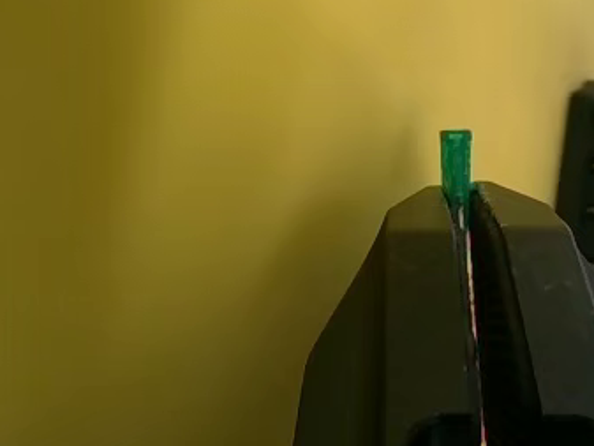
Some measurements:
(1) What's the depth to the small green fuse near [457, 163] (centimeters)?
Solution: 9.1 centimeters.
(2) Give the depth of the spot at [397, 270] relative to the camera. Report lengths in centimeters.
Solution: 7.1 centimeters.
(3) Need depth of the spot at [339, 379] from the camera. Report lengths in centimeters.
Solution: 6.6 centimeters.
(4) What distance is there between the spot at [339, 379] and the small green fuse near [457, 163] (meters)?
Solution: 0.038 meters.
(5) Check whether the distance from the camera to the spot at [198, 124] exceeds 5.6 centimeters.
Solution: Yes.
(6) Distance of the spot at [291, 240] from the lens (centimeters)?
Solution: 9.0 centimeters.
